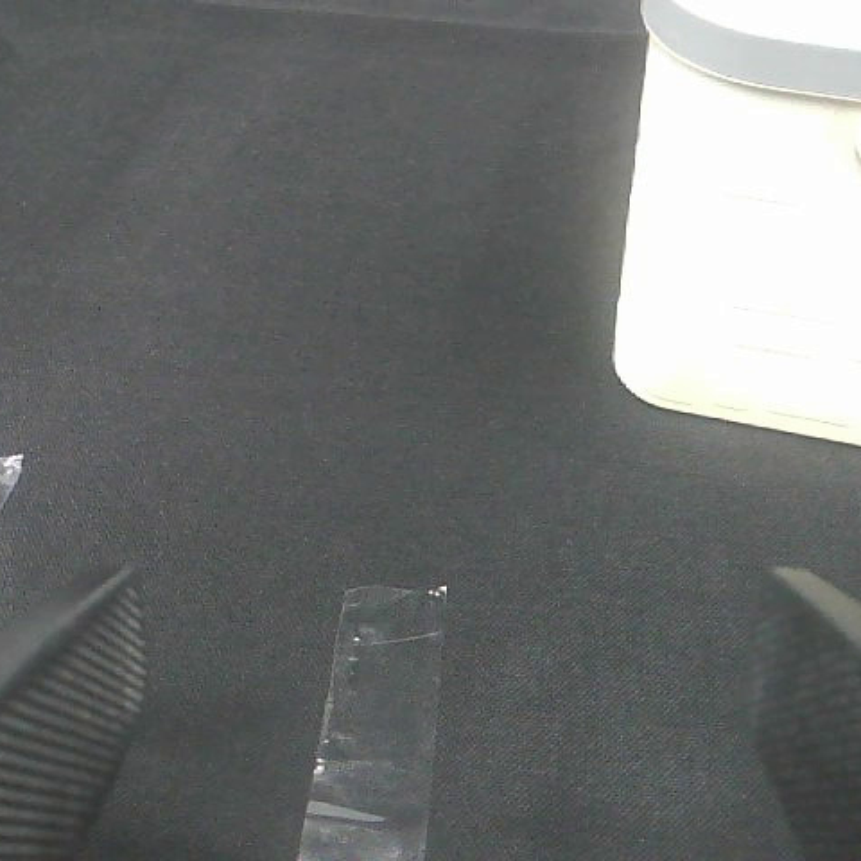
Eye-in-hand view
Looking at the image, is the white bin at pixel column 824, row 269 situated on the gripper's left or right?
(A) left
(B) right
B
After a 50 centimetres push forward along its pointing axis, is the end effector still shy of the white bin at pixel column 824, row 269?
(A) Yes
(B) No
B
